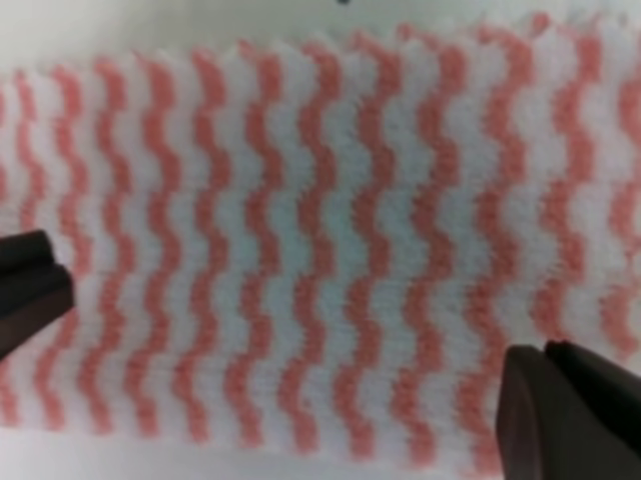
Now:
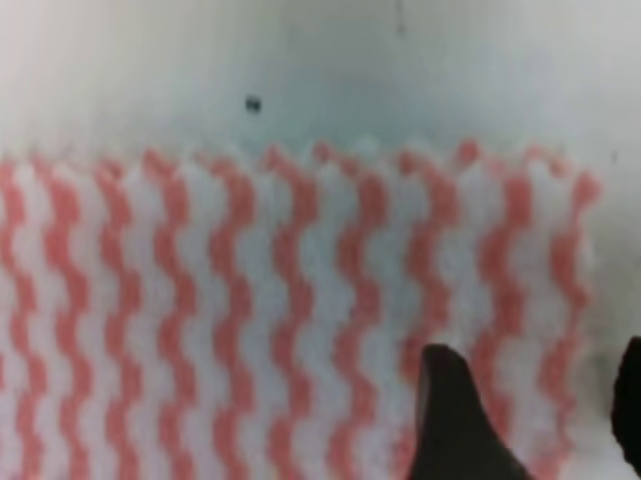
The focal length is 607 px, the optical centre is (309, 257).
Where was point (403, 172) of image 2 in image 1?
[481, 41]
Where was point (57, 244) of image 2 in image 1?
[153, 127]
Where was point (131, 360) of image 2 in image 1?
[220, 232]
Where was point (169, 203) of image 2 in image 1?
[260, 84]
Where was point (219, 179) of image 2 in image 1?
[309, 57]
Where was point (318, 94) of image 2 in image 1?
out of view
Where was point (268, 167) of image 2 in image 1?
[354, 47]
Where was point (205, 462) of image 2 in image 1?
[289, 324]
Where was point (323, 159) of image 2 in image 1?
[405, 37]
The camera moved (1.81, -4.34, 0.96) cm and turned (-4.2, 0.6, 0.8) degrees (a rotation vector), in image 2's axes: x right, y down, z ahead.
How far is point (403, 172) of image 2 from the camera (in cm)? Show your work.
In image 1: (481, 41)
Lens distortion: small
Without the rotation = (481, 41) rotated by (4.2, -0.6, -0.8) degrees = (476, -12)
Disparity in y = -12 - 172 = -184 px
Pixels from centre = -12 - 257 = -269 px
Depth = (focal length * move down - pixels from centre * move ahead) / disparity = (607 * (-4.34) - (-269) * 0.96) / (-184) = (-2634.38 - (-258.24)) / (-184) = -2376.14 / (-184) = 12.9 cm
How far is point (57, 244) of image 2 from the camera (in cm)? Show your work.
In image 1: (153, 127)
Lens distortion: small
Without the rotation = (153, 127) rotated by (4.2, -0.6, -0.8) degrees = (141, 82)
Disparity in y = 82 - 244 = -162 px
Pixels from centre = 82 - 257 = -175 px
Depth = (focal length * move down - pixels from centre * move ahead) / disparity = (607 * (-4.34) - (-175) * 0.96) / (-162) = (-2634.38 - (-168)) / (-162) = -2466.38 / (-162) = 15.2 cm
